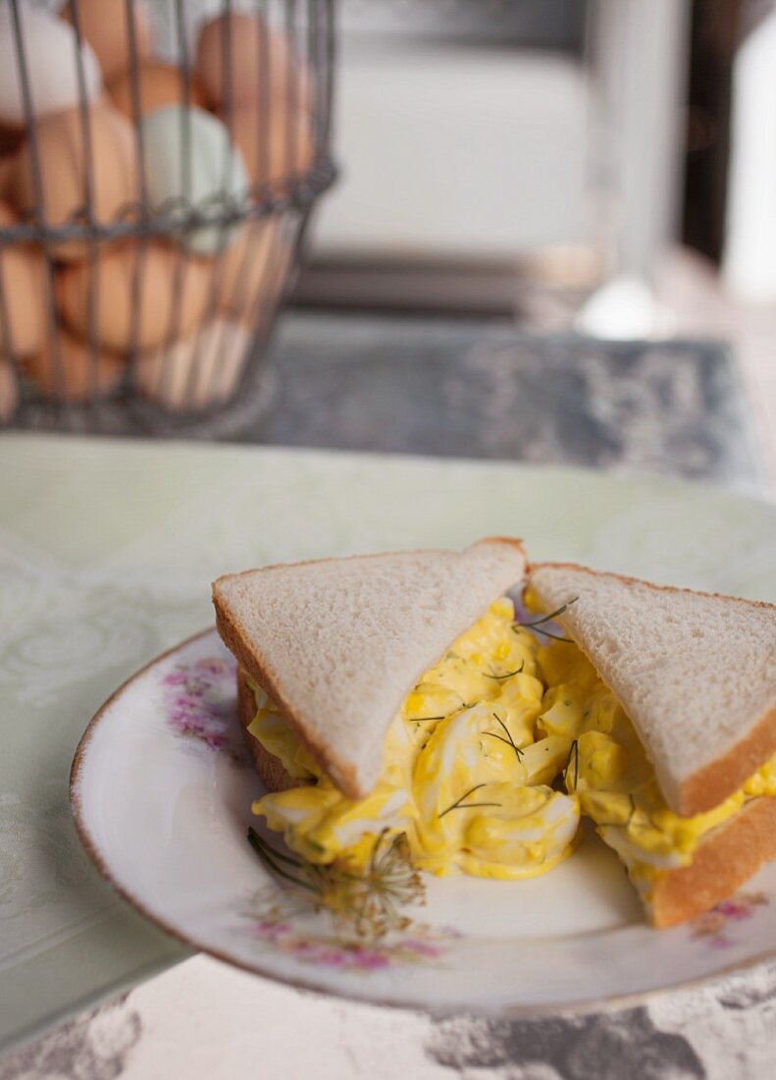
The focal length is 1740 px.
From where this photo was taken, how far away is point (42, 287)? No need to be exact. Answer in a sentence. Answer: Along the camera's viewing axis, point (42, 287) is 62 centimeters out.
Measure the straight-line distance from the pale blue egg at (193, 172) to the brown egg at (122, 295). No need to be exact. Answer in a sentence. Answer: The straight-line distance between the pale blue egg at (193, 172) and the brown egg at (122, 295) is 5 centimeters.
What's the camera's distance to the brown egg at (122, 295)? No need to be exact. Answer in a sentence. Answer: From the viewpoint of this photo, the brown egg at (122, 295) is 63 centimeters away.
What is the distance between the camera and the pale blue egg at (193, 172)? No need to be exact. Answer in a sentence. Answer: Seen from the camera, the pale blue egg at (193, 172) lies at a depth of 62 centimeters.
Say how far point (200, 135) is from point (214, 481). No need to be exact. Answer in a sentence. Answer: The distance from point (200, 135) to point (214, 481) is 14 centimeters.
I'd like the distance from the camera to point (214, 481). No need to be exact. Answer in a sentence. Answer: The depth of point (214, 481) is 57 centimeters.
